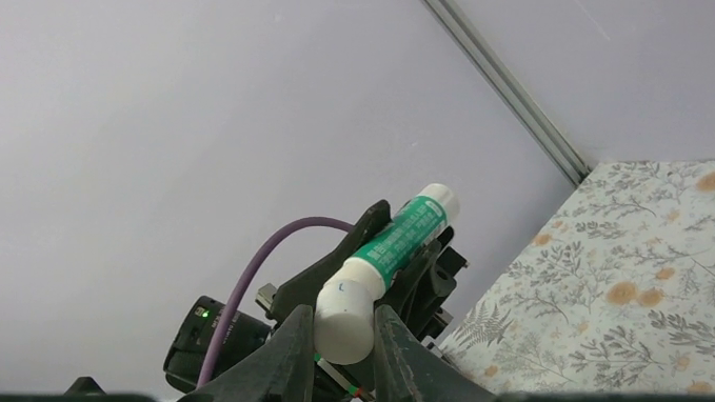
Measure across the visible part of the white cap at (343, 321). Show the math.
Physical span: about 2.7 cm
Opposite edges: (343, 280), (343, 364)
Span in the image = 364 - 280 = 84 px
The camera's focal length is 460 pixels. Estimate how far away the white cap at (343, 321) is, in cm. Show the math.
Depth = focal length * physical span / span in the image = 460 * 2.7 / 84 = 14.8 cm
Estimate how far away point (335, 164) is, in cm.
77.9
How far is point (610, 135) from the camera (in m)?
0.752
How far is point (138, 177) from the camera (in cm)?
70.4
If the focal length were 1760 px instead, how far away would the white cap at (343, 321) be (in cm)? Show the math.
Depth = focal length * physical span / span in the image = 1760 * 2.7 / 84 = 56.6 cm
